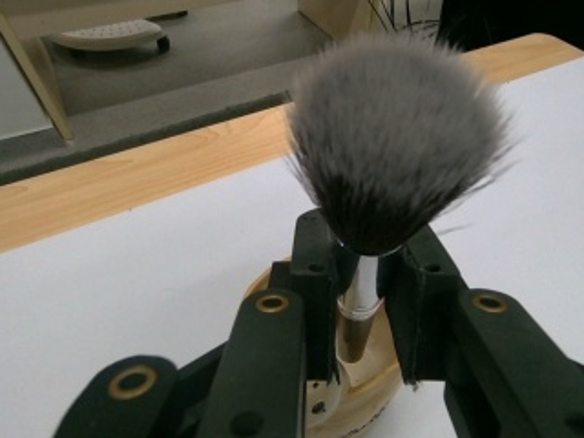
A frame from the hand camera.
<question>How far off is the spot at column 322, row 320 from whoever took this picture (m)? Just the number.</question>
<answer>0.078</answer>
<question>is the spot at column 440, row 364 more distant from the lens than the spot at column 329, row 396</question>
<answer>No.</answer>
<question>what depth is the spot at column 214, row 84 at
I need it in m. Just the number.</question>
<answer>1.519</answer>
<question>I need the actual distance from the spot at column 555, row 227 to the spot at column 214, row 84, not the on-screen one. I need it in m. Just the number.</question>
<answer>1.422</answer>
<question>Work out how far the spot at column 406, row 289 is from the spot at column 145, row 93. I need it in m. Just the number.</question>
<answer>1.571</answer>
<question>How long would a straight line from the spot at column 322, row 320 to the spot at column 440, row 364 be (m)? Just the number.</question>
<answer>0.026</answer>
<question>From the camera, how far is the spot at column 145, row 93 (m)? Just the number.</question>
<answer>1.474</answer>
<question>Which sits further from the lens, the spot at column 555, row 227 or the spot at column 406, row 289?</question>
<answer>spot at column 555, row 227</answer>
